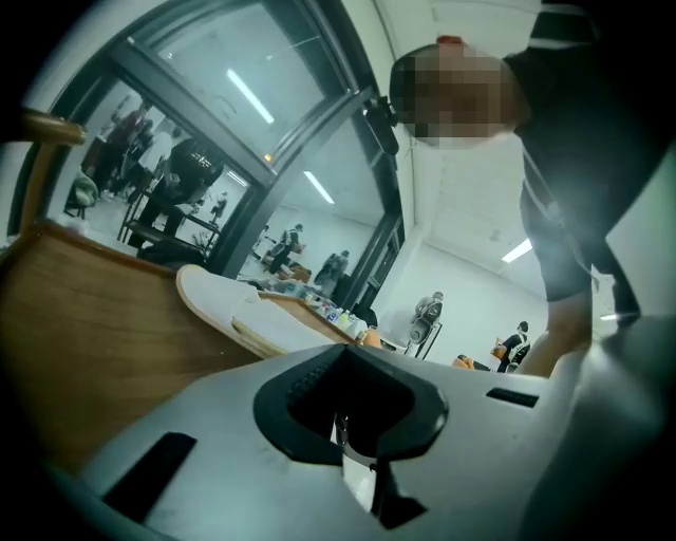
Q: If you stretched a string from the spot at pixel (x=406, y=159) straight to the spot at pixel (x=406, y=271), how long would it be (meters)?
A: Roughly 2.04m.
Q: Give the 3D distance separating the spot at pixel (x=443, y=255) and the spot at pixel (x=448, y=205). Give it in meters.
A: Roughly 1.44m.
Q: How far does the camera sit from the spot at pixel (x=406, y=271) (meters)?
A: Roughly 3.00m.
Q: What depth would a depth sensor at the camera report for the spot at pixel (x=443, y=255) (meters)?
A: Roughly 3.47m.
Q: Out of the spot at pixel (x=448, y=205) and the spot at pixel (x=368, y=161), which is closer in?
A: The spot at pixel (x=368, y=161).
